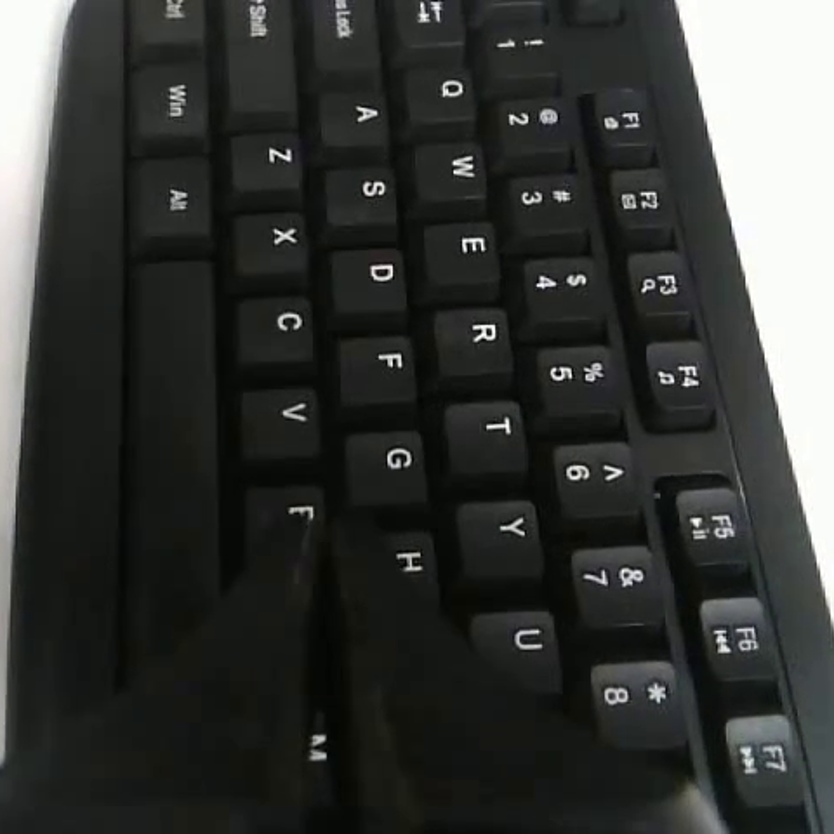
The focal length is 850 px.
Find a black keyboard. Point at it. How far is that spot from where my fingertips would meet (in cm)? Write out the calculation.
Where the fingertips would meet: pixel (322, 622), depth ≈ 12.0 cm
Black keyboard: pixel (391, 259), depth ≈ 17.1 cm
Ahead = object depth − fingertip depth = 17.1 − 12.0 = 5.1 cm
Right of the fingertips ≈ 1.5 cm
Down from the fingertips ≈ -5.8 cm
Straight-line distance = √(ahead² + right² + down²) = √(5.1² + 1.5² + (-5.8)²) = 7.9 cm
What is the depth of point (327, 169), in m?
0.179
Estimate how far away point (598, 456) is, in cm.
15.7
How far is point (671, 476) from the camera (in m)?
0.160
